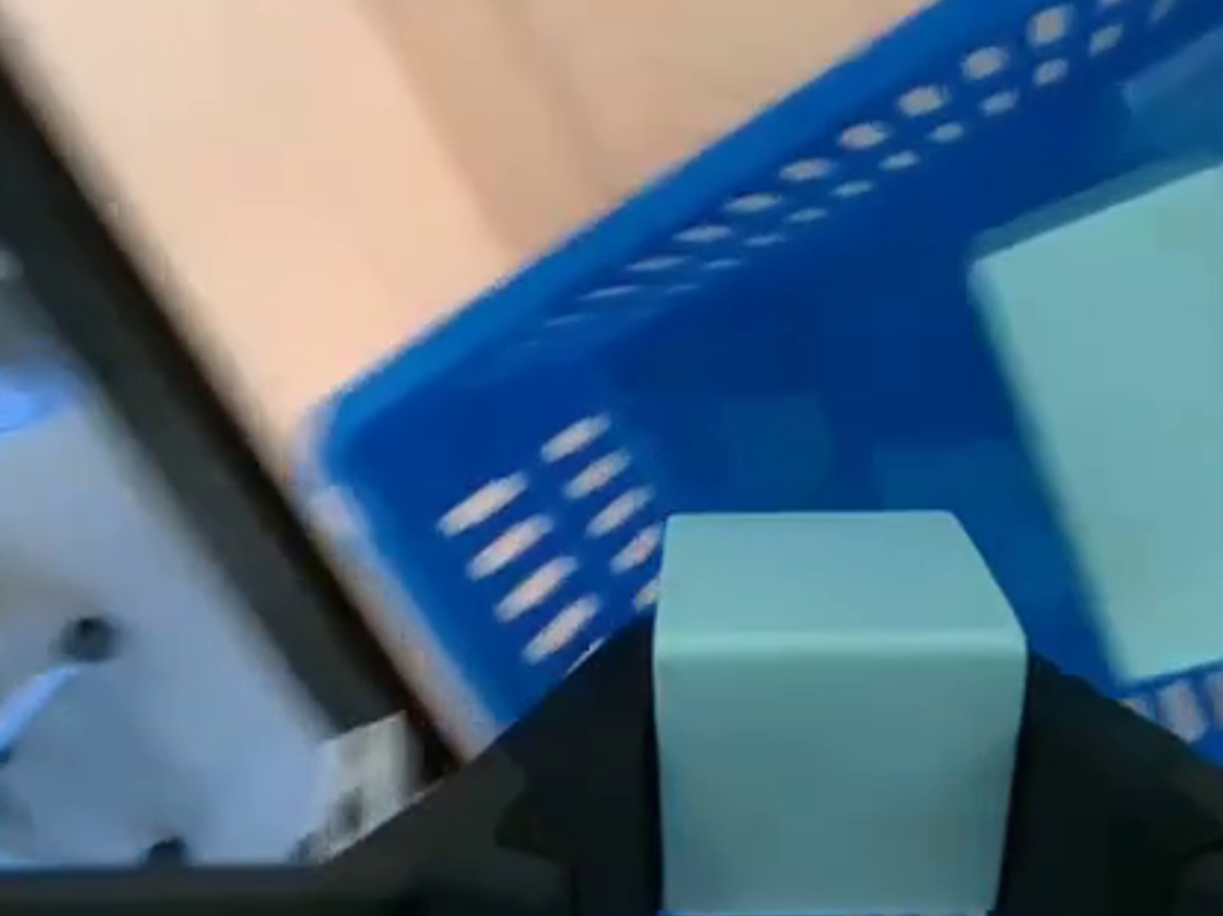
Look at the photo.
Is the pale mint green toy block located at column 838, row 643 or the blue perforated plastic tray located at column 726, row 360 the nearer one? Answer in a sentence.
From the camera's viewpoint, the closer of the pale mint green toy block located at column 838, row 643 and the blue perforated plastic tray located at column 726, row 360 is the pale mint green toy block.

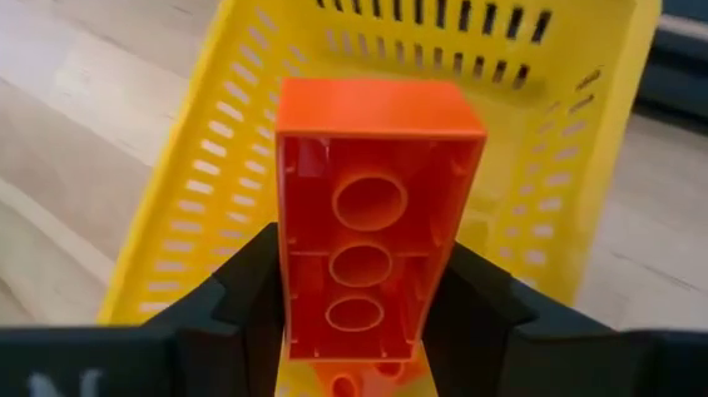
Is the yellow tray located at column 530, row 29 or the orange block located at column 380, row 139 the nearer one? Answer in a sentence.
From the camera's viewpoint, the closer of the yellow tray located at column 530, row 29 and the orange block located at column 380, row 139 is the orange block.

